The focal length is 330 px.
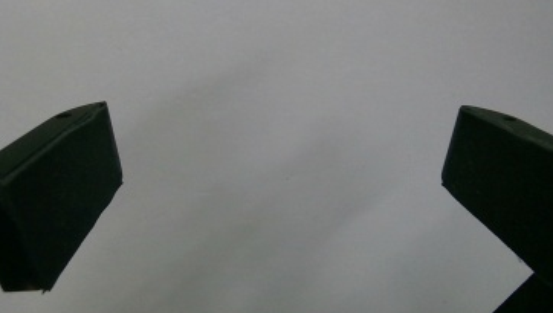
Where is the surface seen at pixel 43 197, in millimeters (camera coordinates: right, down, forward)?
(-44, 8, 61)

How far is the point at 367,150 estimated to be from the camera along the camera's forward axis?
0.179 m

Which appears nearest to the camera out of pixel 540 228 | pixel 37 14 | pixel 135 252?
pixel 540 228

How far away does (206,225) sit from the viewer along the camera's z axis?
0.157m

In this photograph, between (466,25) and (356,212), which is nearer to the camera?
(356,212)

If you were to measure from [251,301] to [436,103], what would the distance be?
0.148 metres

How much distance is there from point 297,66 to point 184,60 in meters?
0.068

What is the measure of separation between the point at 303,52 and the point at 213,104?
0.216ft

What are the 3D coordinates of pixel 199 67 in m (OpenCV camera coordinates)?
(-0.046, -0.053, 0.194)

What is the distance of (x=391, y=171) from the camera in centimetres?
17.5

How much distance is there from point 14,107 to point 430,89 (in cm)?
23.7

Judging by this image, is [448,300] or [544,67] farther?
[544,67]

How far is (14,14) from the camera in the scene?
20.1cm

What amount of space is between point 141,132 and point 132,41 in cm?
6.5

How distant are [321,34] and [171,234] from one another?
0.150 meters

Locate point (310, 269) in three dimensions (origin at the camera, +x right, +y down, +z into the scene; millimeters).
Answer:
(15, 51, 152)

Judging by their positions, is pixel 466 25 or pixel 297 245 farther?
pixel 466 25

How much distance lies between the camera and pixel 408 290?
0.499 feet

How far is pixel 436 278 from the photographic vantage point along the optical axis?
0.509ft

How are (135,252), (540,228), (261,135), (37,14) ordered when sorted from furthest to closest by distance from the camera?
1. (37,14)
2. (261,135)
3. (135,252)
4. (540,228)

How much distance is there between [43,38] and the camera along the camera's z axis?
0.195m

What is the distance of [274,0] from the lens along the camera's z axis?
0.221m

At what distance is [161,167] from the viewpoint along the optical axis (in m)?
0.167
